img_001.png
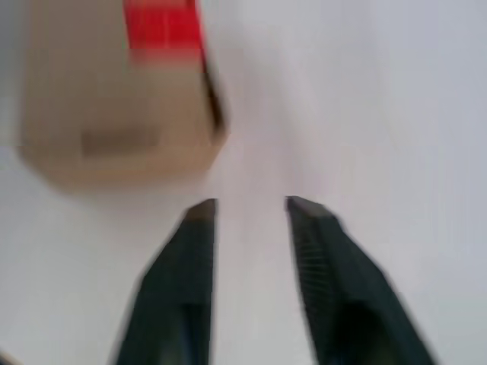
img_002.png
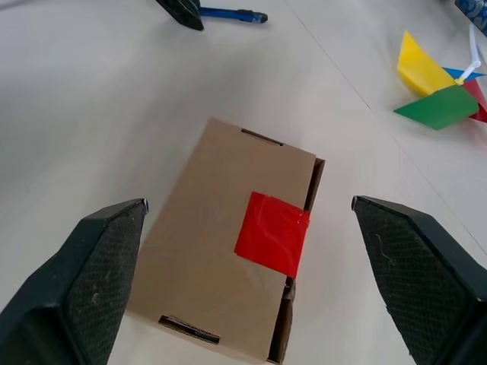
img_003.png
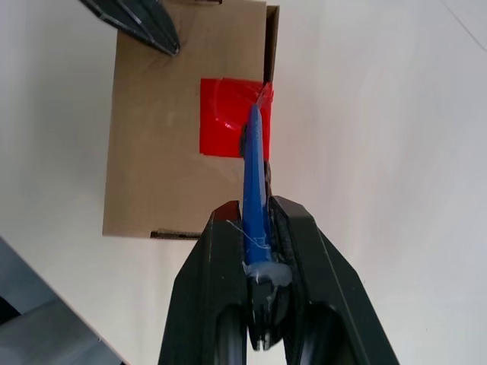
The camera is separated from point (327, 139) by 9.0 inches.
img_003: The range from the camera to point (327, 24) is 9.1 inches.
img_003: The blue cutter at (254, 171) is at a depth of 3.5 inches.
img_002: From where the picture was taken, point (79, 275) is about 2.3 inches away.
